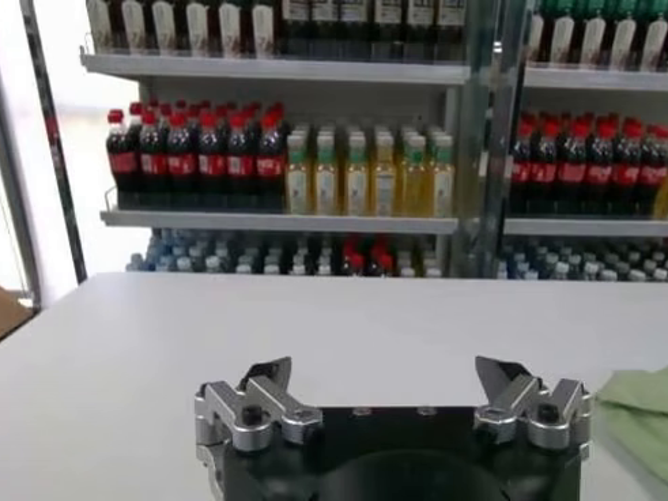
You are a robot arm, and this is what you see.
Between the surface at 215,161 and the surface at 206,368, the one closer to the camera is the surface at 206,368.
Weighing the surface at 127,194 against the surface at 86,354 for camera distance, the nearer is the surface at 86,354.
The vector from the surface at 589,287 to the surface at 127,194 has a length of 105.7 centimetres.
